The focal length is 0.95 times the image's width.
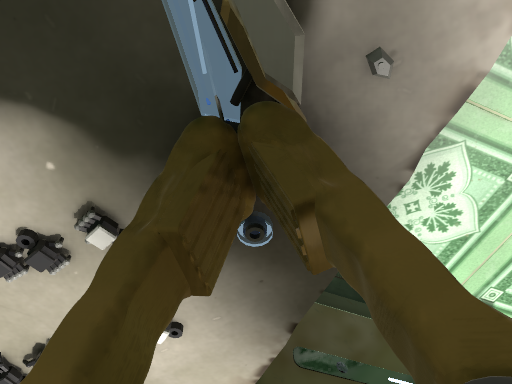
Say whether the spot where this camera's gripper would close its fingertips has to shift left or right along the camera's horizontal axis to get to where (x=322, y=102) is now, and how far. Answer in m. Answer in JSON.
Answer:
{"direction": "right", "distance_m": 0.020}

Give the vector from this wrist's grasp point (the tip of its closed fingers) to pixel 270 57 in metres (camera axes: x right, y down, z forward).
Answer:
(0.006, -0.020, -0.022)

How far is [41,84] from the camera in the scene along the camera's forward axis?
0.414 feet

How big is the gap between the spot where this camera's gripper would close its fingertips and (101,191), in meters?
0.047

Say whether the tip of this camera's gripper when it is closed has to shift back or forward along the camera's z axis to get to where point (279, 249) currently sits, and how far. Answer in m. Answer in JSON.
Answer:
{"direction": "forward", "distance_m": 0.026}

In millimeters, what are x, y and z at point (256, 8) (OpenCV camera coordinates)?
(0, -40, 107)

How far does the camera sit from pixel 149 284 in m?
0.096

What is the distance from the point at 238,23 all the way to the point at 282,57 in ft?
0.041

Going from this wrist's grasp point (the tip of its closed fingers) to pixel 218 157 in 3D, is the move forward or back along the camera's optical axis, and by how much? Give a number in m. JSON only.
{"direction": "back", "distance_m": 0.018}

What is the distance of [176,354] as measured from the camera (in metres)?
0.195

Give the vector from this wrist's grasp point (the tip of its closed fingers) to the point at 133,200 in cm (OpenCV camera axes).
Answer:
(-3.5, 1.4, 1.3)

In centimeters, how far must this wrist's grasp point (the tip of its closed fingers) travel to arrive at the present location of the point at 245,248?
3.9

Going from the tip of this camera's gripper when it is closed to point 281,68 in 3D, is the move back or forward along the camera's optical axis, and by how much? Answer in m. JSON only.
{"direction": "back", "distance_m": 0.021}

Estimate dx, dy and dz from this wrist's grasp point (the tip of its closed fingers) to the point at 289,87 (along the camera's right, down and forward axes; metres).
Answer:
(0.011, -0.014, -0.018)

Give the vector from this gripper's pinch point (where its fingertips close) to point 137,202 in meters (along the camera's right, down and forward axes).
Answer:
(-0.034, 0.014, 0.014)

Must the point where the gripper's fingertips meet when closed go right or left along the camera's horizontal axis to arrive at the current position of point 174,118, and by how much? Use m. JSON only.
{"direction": "left", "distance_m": 0.020}

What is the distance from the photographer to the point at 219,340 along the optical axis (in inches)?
7.48

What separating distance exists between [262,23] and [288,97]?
20mm

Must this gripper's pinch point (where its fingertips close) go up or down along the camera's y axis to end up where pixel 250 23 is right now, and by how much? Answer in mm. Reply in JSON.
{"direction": "up", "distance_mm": 26}
